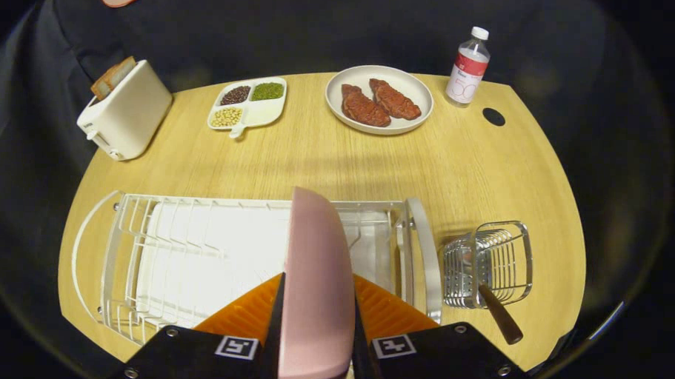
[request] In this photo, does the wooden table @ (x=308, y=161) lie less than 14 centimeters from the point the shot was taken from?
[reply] nope
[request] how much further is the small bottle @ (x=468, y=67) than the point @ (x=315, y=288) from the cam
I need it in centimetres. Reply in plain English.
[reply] Around 21.3 centimeters, I think.
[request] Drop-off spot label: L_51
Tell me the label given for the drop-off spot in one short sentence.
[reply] The drop-off spot label is L_51.
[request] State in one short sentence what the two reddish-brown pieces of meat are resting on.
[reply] They are on a round white plate.
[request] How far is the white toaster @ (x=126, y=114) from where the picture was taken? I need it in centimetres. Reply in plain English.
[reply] It's about 28.2 centimeters away.
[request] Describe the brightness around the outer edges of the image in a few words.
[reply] Very dark, nearly black
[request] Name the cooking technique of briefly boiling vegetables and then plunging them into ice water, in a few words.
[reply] It is called blanching
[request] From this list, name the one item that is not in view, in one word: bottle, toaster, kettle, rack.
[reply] Kettle
